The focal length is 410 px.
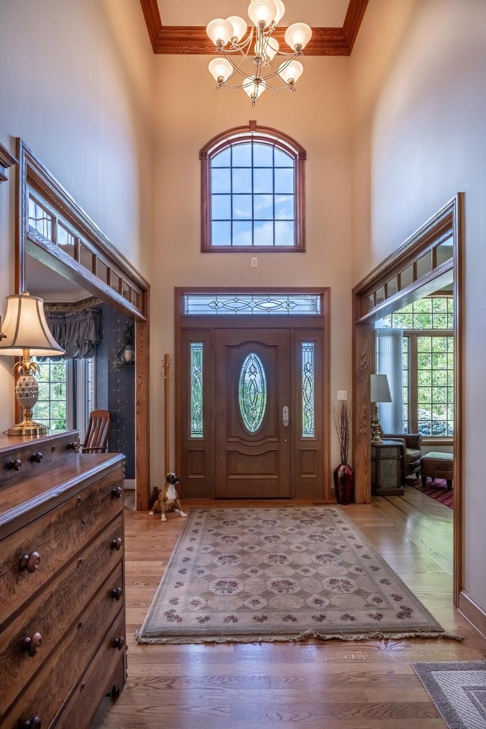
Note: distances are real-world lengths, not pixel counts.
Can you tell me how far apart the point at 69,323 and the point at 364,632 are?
528 centimetres

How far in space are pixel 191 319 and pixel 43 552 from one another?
392 centimetres

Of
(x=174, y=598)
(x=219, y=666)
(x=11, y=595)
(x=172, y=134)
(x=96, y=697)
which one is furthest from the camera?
(x=172, y=134)

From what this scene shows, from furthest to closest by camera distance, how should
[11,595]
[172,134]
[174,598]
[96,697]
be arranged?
[172,134], [174,598], [96,697], [11,595]

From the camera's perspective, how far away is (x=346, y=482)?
15.4 ft

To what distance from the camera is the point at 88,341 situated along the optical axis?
5.66 m

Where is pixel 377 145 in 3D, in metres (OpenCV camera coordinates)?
(1.34, -2.19, 4.05)

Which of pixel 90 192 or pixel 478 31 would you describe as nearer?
pixel 478 31

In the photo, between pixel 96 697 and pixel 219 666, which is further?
pixel 219 666

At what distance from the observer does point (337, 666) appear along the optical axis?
2037 mm

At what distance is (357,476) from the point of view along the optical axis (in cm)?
479

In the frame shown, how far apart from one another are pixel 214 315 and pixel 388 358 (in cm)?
341

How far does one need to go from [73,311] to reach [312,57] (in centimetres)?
459

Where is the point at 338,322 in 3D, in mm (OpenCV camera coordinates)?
(1160, -512, 4918)

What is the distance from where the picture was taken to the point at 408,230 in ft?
10.6

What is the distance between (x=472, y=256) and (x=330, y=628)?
2.30 meters

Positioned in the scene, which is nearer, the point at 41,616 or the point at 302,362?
the point at 41,616

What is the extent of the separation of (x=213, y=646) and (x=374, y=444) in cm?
347

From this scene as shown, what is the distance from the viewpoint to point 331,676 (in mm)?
1961

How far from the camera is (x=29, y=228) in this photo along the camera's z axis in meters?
1.97

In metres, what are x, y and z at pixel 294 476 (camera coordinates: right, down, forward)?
(0.63, 1.35, 4.90)

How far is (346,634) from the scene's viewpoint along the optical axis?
2279 millimetres

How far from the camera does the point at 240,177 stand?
5109 mm
